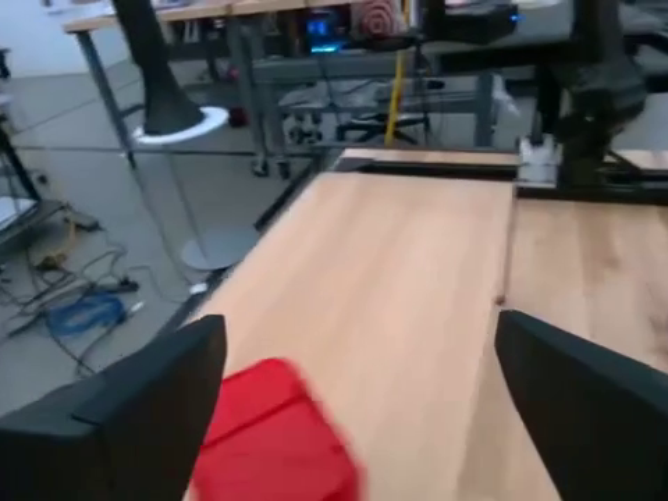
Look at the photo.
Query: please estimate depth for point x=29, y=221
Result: ~2625 millimetres.
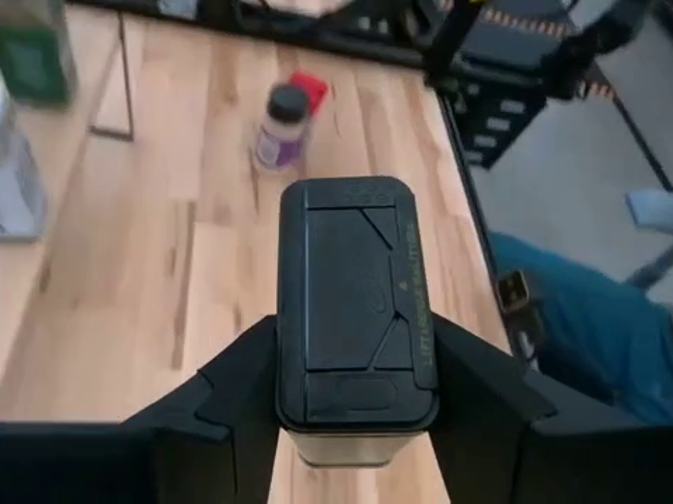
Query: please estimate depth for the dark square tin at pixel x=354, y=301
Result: ~94 millimetres.
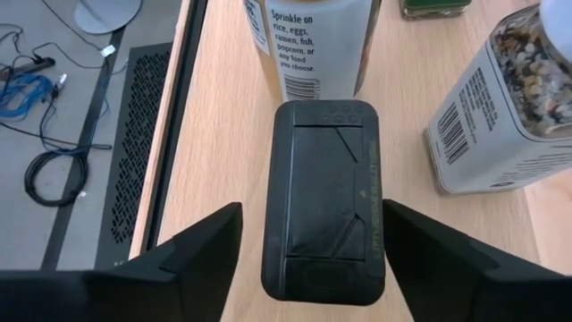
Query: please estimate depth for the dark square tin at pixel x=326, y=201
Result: ~75 millimetres.
